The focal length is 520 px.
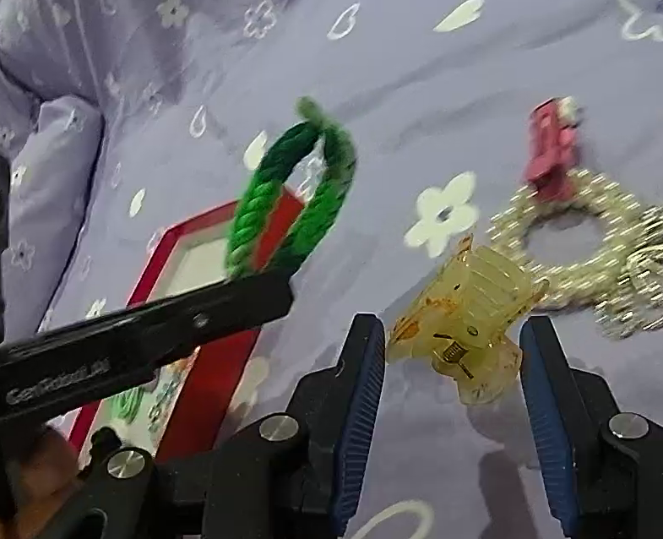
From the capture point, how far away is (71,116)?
810mm

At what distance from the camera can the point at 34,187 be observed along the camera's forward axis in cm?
76.3

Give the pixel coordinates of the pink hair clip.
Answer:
(551, 144)

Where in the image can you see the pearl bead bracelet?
(573, 224)

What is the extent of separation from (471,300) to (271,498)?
81 mm

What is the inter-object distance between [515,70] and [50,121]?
34.39 inches

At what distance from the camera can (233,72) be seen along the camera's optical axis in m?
0.532

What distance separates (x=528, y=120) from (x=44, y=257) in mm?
780

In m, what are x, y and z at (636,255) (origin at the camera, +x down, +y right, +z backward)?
(-0.002, 0.099, -0.150)

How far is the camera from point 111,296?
56.4cm

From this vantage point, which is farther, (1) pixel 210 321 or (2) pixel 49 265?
(2) pixel 49 265

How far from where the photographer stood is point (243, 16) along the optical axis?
1.713 ft

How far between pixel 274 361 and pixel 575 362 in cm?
16.8

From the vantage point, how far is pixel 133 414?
388 mm

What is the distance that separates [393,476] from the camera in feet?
0.608

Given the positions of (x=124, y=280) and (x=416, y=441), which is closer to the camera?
(x=416, y=441)

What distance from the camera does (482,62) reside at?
0.263m

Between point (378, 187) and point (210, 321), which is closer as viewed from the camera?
point (210, 321)

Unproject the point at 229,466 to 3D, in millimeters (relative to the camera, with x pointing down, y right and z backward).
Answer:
(30, -17, -76)
